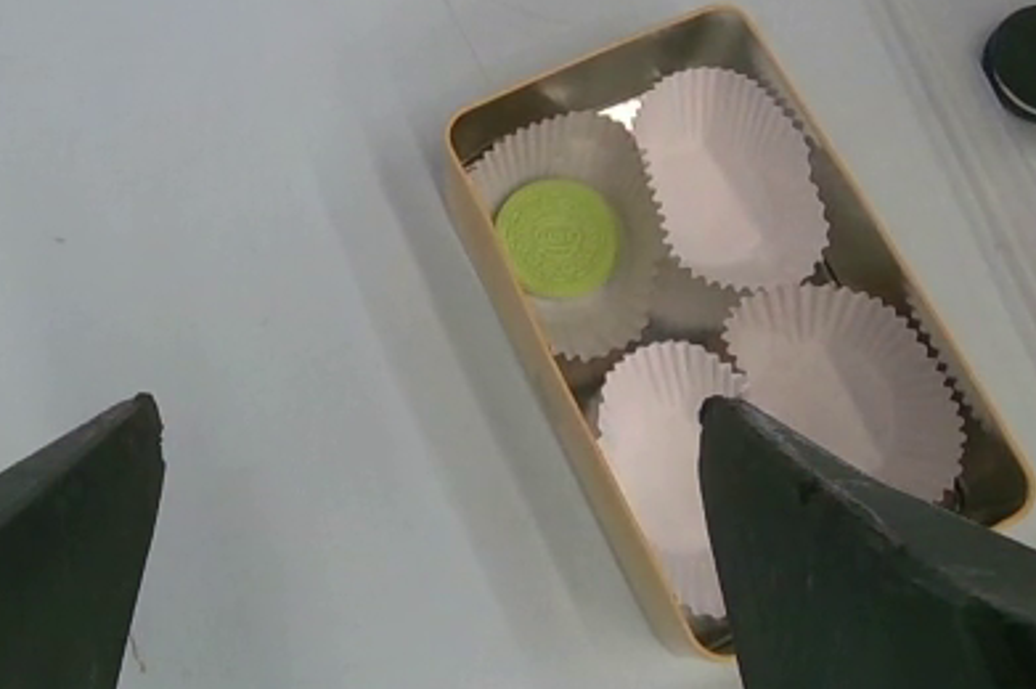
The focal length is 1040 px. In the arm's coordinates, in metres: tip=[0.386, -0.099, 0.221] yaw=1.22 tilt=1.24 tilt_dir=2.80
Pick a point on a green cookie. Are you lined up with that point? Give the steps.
Green cookie: pixel (555, 223)
Spot straight below the gripper: (456, 575)
Error right in the image ≈ 0.037 m
Error up in the image ≈ 0.119 m
Image right, in the arm's axes = (cos(yaw), sin(yaw)) = (cos(1.22), sin(1.22)) = (0.344, 0.939)
Image up, in the arm's axes = (-sin(yaw), cos(yaw)) = (-0.939, 0.344)
Move = error right × image right + error up × image up = 0.037 × (0.344, 0.939) + 0.119 × (-0.939, 0.344) = (-0.099, 0.076) m
Goal = tip + move = (0.386, -0.099) + (-0.099, 0.076) = (0.287, -0.023) m
Length of the move = √((-0.099)² + 0.076²) = 0.125 m
Lined up (within 0.02 m)? 0.125 ≥ 0.02, so no
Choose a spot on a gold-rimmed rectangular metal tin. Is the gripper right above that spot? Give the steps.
Gold-rimmed rectangular metal tin: pixel (708, 38)
Spot straight below the gripper: (456, 575)
Error right in the image ≈ 0.093 m
Error up in the image ≈ 0.177 m
Image right, in the arm's axes = (cos(yaw), sin(yaw)) = (cos(1.22), sin(1.22)) = (0.344, 0.939)
Image up, in the arm's axes = (-sin(yaw), cos(yaw)) = (-0.939, 0.344)
Move = error right × image right + error up × image up = 0.093 × (0.344, 0.939) + 0.177 × (-0.939, 0.344) = (-0.134, 0.148) m
Goal = tip + move = (0.386, -0.099) + (-0.134, 0.148) = (0.252, 0.049) m
Length of the move = √((-0.134)² + 0.148²) = 0.200 m
Lined up (within 0.02 m)? 0.200 ≥ 0.02, so no
